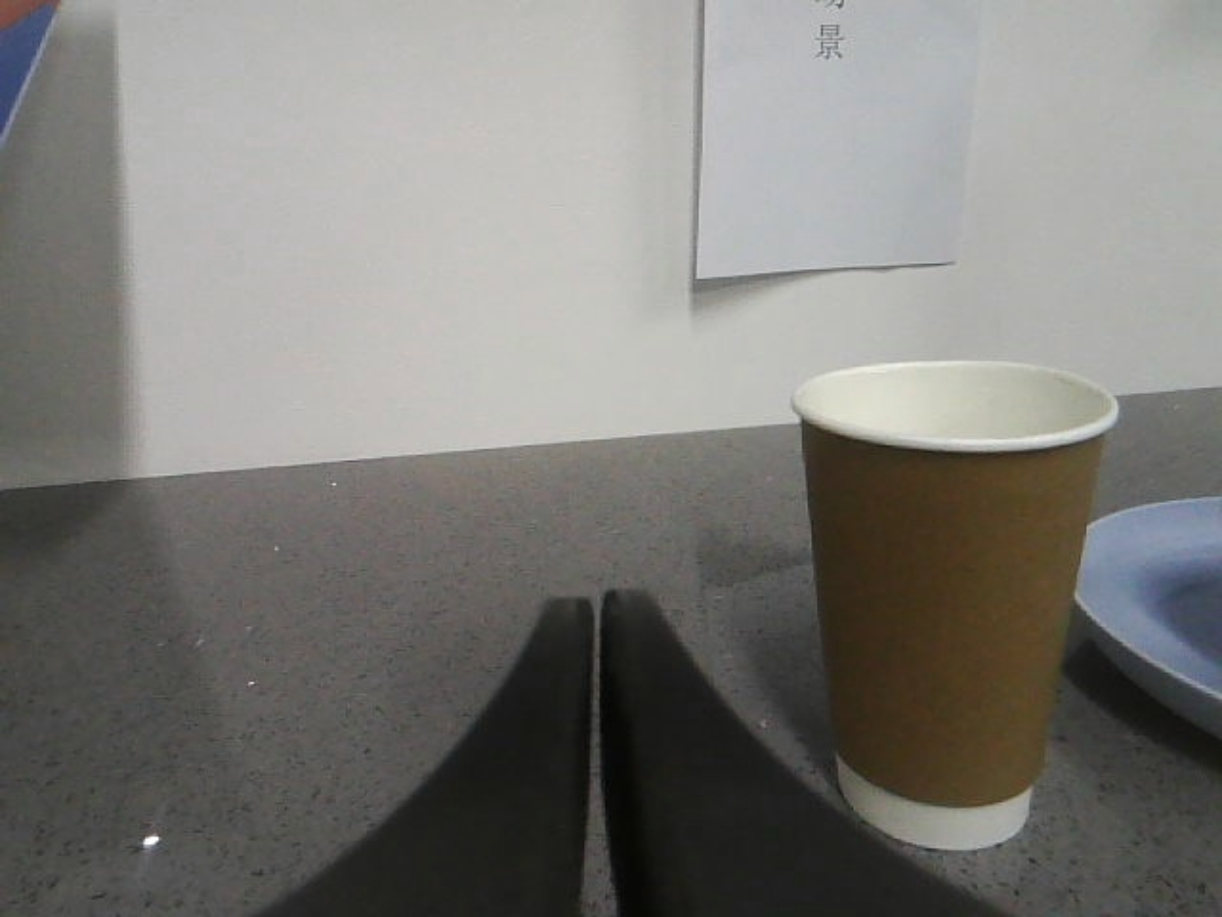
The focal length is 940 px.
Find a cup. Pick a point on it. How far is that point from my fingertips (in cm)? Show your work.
Where the fingertips would meet: pixel (595, 655), depth ≈ 12.0 cm
Cup: pixel (948, 595), depth ≈ 25.4 cm
Ahead = object depth - fingertip depth = 25.4 - 12.0 = 13.4 cm
Right of the fingertips ≈ 9.4 cm
Down from the fingertips ≈ 1.7 cm
Total distance = √(ahead² + right² + down²) = √(13.4² + 9.4² + 1.7²) = 16.5 cm
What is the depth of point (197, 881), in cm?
27.0
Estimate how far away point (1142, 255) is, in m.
0.718
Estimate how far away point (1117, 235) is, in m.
0.711
